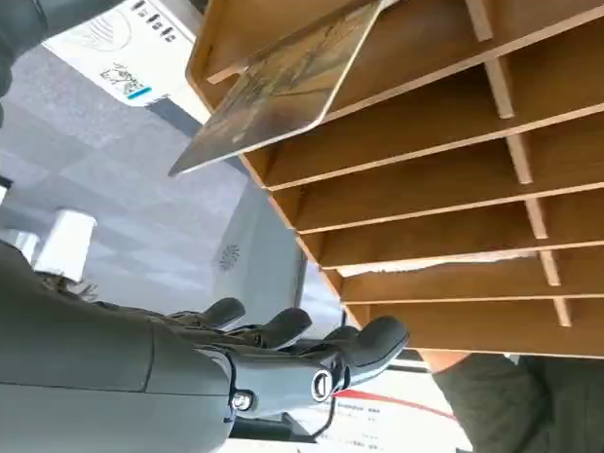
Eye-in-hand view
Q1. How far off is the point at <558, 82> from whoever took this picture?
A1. Depth: 0.128 metres.

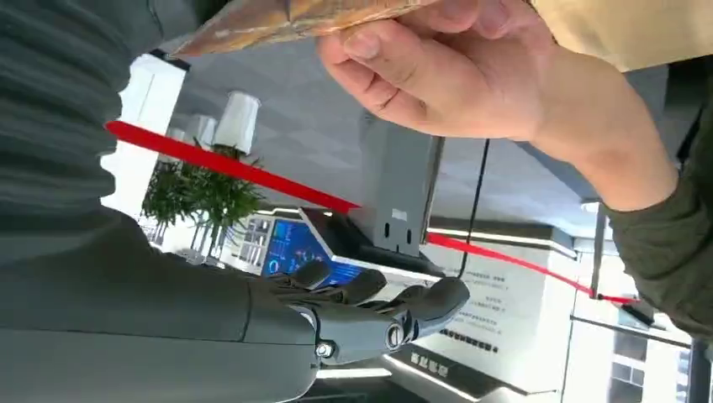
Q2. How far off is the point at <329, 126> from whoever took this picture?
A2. Depth: 3.034 metres.

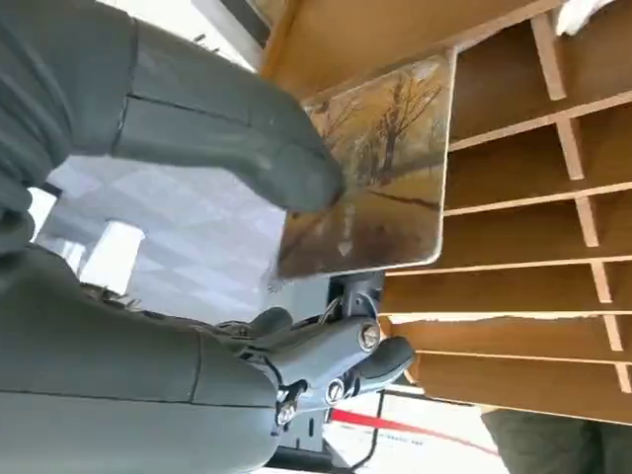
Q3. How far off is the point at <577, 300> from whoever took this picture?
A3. Depth: 0.150 metres.

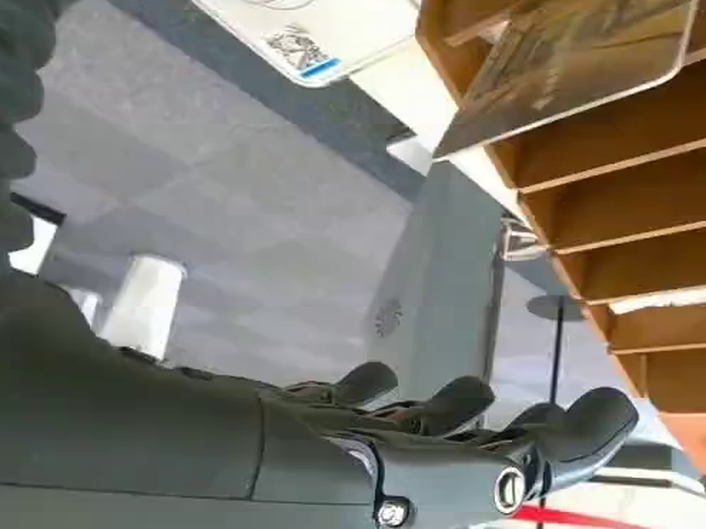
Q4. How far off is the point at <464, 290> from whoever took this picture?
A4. Depth: 1.401 metres.

